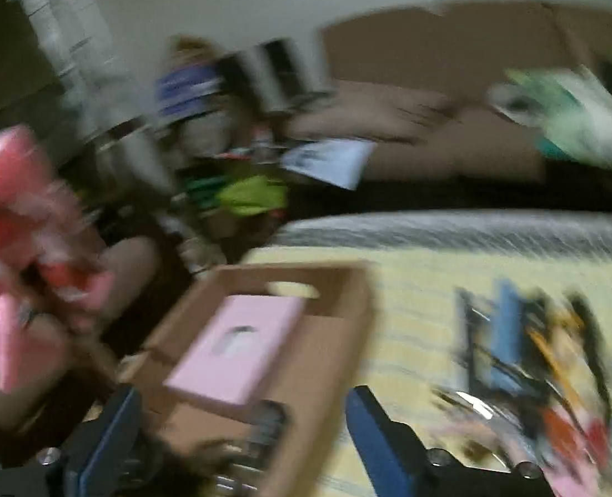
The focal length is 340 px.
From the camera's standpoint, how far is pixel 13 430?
50.4 centimetres

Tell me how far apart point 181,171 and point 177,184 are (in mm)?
587

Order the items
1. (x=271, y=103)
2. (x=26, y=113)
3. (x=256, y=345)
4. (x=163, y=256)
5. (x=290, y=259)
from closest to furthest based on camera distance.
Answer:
(x=256, y=345) < (x=290, y=259) < (x=163, y=256) < (x=26, y=113) < (x=271, y=103)

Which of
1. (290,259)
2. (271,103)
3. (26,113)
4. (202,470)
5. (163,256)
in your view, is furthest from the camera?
(271,103)

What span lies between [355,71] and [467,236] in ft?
4.115

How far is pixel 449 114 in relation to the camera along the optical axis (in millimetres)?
1238

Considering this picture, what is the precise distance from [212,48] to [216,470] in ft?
6.925

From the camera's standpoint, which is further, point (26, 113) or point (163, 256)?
point (26, 113)

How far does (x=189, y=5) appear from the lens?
5.285 ft

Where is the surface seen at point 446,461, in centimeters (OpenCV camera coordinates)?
(4.3, 5.7, 7.8)

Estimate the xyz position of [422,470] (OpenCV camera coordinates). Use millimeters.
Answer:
(34, 56, 73)

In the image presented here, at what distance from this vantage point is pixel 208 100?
165.5cm

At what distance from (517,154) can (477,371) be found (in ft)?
2.697

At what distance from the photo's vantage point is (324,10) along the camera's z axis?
147.0cm

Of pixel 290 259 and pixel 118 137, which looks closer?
pixel 290 259

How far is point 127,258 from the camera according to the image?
891 millimetres

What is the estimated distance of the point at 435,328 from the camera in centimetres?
38.9

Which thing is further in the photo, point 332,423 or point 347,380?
point 347,380

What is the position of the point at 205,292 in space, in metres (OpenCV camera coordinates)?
(-0.136, 0.060, 0.451)

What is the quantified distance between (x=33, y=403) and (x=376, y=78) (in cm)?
176.8

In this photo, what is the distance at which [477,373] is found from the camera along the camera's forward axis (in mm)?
300

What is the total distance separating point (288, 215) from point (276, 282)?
1.017 m

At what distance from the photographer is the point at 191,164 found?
179.8cm
